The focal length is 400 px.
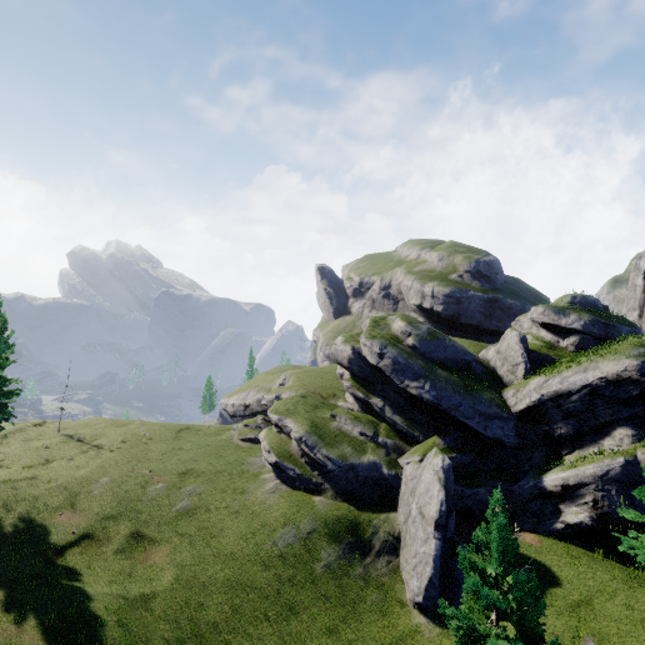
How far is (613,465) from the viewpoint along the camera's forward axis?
26.1 m

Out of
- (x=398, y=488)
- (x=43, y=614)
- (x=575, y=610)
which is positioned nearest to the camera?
(x=43, y=614)

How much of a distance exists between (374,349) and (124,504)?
24.4 metres

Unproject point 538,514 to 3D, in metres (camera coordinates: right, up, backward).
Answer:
(15.36, -13.63, -30.57)

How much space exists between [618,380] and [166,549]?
3213cm

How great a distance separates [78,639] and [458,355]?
104 feet

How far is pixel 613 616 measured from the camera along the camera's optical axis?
2244 cm

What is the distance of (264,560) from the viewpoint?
28.3 meters

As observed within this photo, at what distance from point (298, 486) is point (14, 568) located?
19.8 m

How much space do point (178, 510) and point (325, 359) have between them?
1456 inches

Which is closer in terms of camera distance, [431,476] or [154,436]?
[431,476]

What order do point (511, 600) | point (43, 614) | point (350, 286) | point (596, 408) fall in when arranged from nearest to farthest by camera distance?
point (511, 600) → point (43, 614) → point (596, 408) → point (350, 286)

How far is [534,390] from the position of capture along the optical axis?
3081 cm

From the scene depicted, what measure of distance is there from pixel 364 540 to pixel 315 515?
394 cm

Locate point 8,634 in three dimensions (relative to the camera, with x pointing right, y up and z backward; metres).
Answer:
(-15.03, -14.81, -19.41)

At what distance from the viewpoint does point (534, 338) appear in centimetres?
3935

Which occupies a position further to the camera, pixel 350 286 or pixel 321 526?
pixel 350 286

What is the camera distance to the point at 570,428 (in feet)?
96.4

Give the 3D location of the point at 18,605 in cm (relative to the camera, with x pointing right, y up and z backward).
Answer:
(-1592, -1471, -2116)

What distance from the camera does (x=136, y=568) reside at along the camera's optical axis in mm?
26568

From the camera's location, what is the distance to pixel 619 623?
22029 mm

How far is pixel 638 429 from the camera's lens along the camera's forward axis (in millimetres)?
26655

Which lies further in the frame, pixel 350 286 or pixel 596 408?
pixel 350 286
